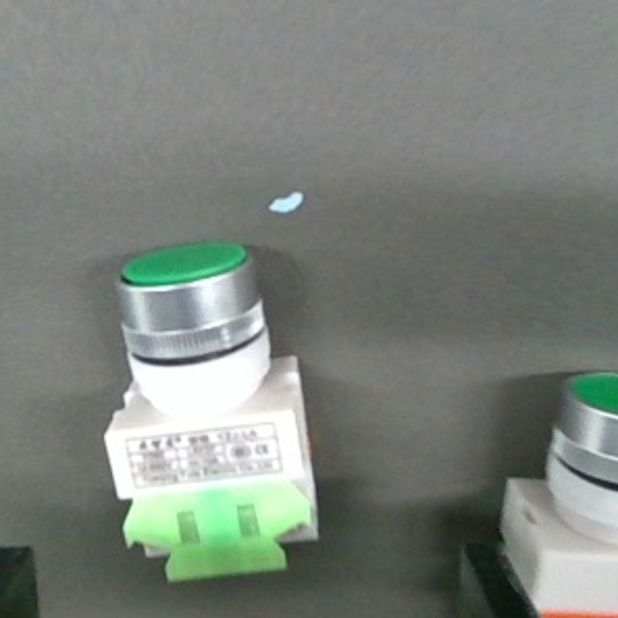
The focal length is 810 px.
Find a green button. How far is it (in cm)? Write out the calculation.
Pixel: (196, 261)
Edges: (121, 272), (246, 254)
Size in the image = sqrt((246 - 121)^2 + (272 - 254)^2) = 126 px
True size: about 2.5 cm
Depth = focal length * true size / size in the image = 810 * 2.5 / 126 = 16.1 cm
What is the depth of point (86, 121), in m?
0.163
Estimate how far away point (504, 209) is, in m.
0.168
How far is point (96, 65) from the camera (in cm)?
15.9
